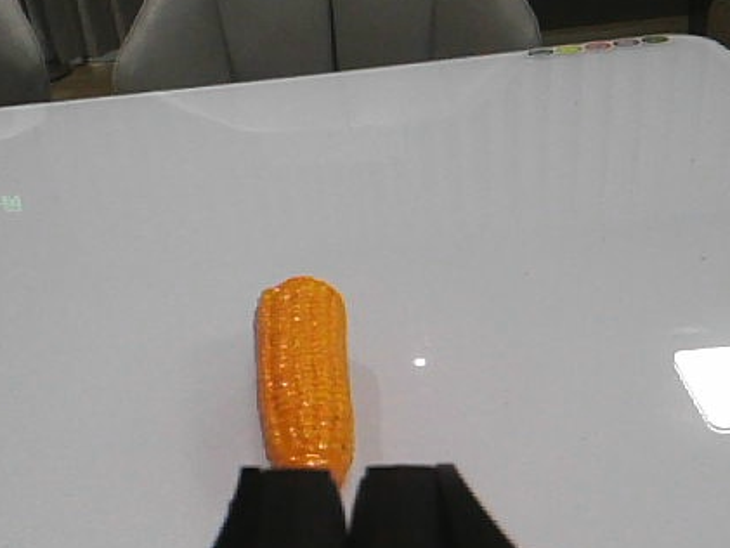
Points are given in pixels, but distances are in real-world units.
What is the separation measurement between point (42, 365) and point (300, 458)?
0.194 metres

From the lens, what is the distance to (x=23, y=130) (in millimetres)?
801

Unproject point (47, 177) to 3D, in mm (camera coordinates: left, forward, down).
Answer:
(258, 691, -78)

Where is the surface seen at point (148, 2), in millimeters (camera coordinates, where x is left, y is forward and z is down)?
(249, 987, -311)

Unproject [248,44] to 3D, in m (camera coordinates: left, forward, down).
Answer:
(0.139, 1.029, -0.274)

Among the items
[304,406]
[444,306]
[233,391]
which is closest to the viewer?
[304,406]

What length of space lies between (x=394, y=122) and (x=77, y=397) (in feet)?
1.337

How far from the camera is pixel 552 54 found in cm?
86.4

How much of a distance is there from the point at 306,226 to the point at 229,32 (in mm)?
528

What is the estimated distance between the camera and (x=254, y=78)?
1038mm

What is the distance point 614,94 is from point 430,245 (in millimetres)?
306

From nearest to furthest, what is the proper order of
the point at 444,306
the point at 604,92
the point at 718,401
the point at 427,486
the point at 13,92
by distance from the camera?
the point at 427,486 → the point at 718,401 → the point at 444,306 → the point at 604,92 → the point at 13,92

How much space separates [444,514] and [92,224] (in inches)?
21.50

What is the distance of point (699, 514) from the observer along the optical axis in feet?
1.079

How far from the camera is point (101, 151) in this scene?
2.406 ft

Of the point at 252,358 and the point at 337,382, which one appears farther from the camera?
the point at 252,358

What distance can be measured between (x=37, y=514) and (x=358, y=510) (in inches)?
11.50

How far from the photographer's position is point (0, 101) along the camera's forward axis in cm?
109.9

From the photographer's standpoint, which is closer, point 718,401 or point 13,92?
point 718,401

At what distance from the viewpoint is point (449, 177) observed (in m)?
0.626

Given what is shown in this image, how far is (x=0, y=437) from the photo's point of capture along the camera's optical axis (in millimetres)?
399

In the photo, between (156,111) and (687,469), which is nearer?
(687,469)

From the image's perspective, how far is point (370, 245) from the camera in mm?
541
